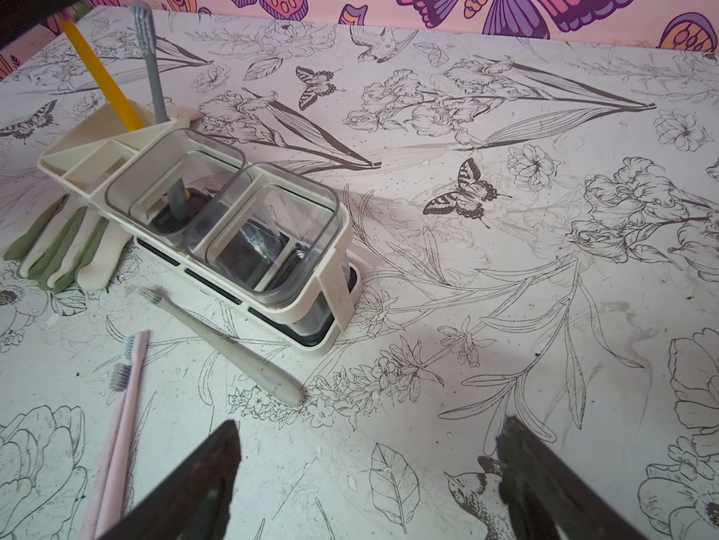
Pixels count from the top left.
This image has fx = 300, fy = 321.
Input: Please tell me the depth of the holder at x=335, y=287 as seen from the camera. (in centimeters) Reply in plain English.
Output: Seen from the camera, the holder at x=335, y=287 lies at a depth of 20.5 cm.
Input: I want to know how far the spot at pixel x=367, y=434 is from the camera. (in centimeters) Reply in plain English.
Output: The spot at pixel x=367, y=434 sits 22.6 cm from the camera.
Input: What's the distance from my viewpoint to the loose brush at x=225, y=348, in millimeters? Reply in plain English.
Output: The loose brush at x=225, y=348 appears at a camera distance of 259 mm.
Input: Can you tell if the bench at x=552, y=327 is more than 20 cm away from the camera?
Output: Yep
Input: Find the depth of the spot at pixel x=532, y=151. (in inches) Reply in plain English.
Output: Measured from the camera, the spot at pixel x=532, y=151 is 13.2 in away.
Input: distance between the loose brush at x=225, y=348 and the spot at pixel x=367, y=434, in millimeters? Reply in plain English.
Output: The segment joining the loose brush at x=225, y=348 and the spot at pixel x=367, y=434 has a length of 133 mm.
